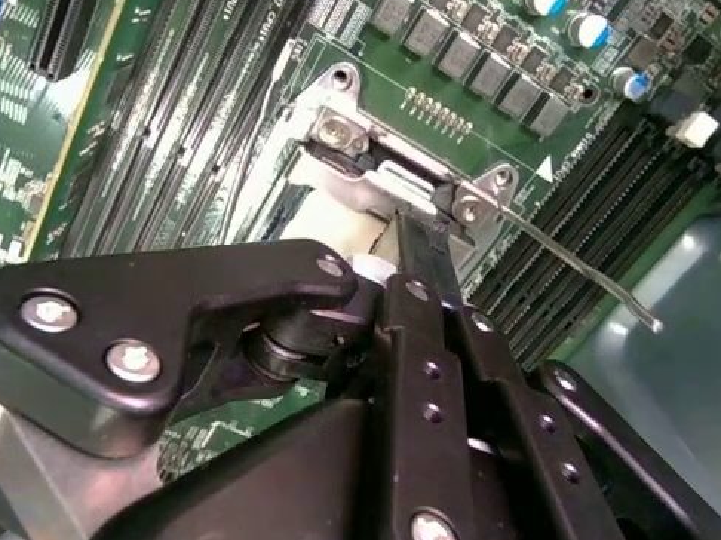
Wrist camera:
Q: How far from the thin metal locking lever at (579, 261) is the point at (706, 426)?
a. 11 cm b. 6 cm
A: b
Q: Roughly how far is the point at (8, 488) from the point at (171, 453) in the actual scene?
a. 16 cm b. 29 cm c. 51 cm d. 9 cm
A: a
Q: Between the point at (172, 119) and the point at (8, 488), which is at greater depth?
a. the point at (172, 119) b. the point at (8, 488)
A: a
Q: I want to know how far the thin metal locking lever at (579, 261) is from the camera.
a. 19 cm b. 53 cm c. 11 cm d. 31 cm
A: a
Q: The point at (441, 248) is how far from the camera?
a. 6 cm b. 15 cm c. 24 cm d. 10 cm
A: b
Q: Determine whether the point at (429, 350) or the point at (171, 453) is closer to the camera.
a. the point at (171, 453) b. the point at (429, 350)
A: b
